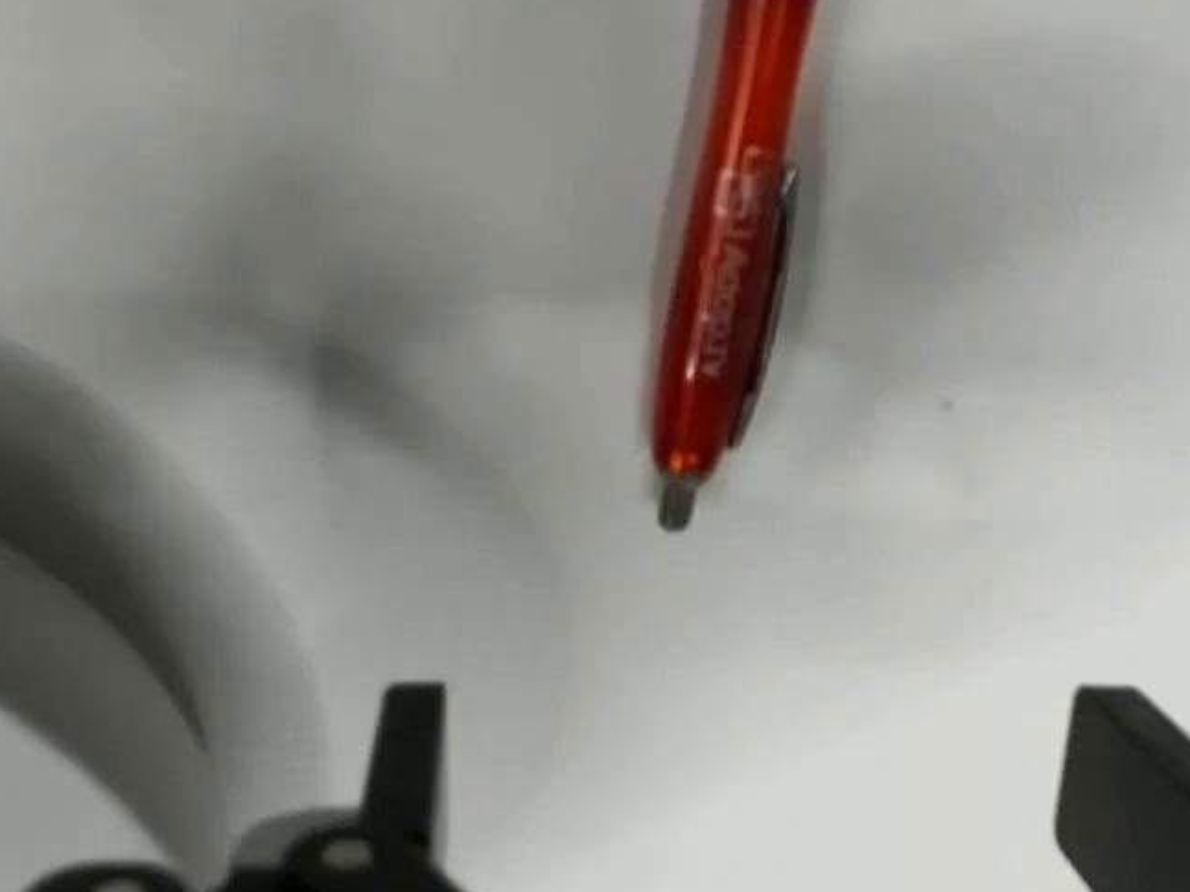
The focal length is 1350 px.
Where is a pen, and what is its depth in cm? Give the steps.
Position in the image: (737, 281)
Endpoints: (688, 218), (789, 237)
Apparent span = √((789 - 688)² + (237 - 218)²) = 103 px
Actual span ≈ 1.5 cm
Depth = focal length · actual span / apparent span = 1350 · 1.5 / 103 = 19.7 cm
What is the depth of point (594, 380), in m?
0.216
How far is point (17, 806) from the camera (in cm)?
25.8
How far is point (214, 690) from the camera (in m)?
0.253
